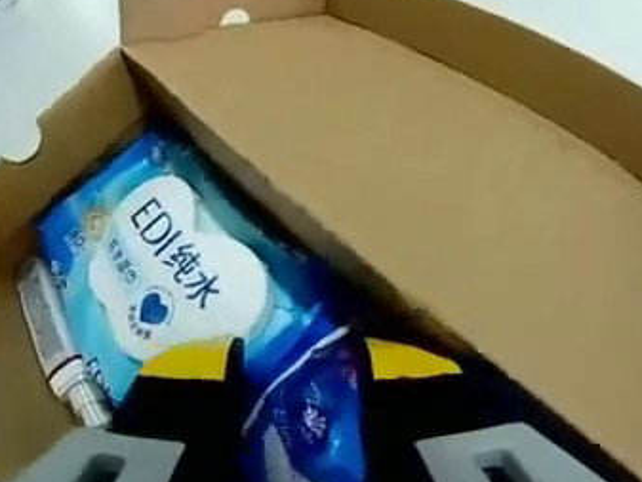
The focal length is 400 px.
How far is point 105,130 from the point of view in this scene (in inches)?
7.64

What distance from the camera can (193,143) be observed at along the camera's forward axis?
0.628 feet

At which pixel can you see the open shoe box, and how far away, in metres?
(486, 199), 0.119 metres

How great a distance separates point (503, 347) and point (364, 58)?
0.167 m

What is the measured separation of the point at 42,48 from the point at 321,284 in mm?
574

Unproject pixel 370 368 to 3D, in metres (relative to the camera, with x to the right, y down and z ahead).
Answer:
(0.012, 0.032, 0.095)

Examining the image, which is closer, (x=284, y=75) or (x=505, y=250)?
(x=505, y=250)

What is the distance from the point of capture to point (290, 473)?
11.1 centimetres

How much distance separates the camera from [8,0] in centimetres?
76.8

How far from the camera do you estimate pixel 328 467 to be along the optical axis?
11.0cm

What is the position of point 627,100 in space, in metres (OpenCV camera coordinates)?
(0.147, -0.057, 0.140)

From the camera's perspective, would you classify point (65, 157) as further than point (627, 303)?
Yes

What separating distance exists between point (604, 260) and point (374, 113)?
0.101 metres

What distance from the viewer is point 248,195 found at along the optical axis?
0.521 ft

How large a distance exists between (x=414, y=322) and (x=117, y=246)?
0.498 ft

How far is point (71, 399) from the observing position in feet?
0.530

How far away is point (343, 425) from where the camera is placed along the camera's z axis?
0.385 feet

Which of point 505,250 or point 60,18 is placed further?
point 60,18
